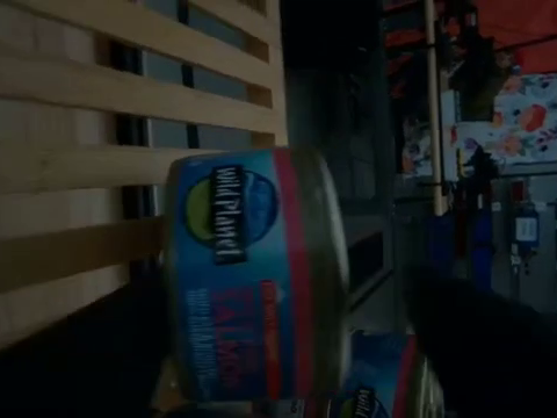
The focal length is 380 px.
Prompt: If I'm looking through this camera, how far away is the surface at (490,73)? I need it in mm. Number only.
Response: 2574

Prompt: What distance separates the blue-labelled tin seen at (246,273) from the camera? I need it in mm. Number only.
Response: 93

Prompt: is the surface at (201,279) further away than 120 millimetres from cam
Response: No.

Prompt: From the camera, how far is the surface at (217,101)? I need it in mm. Number only.
Response: 185

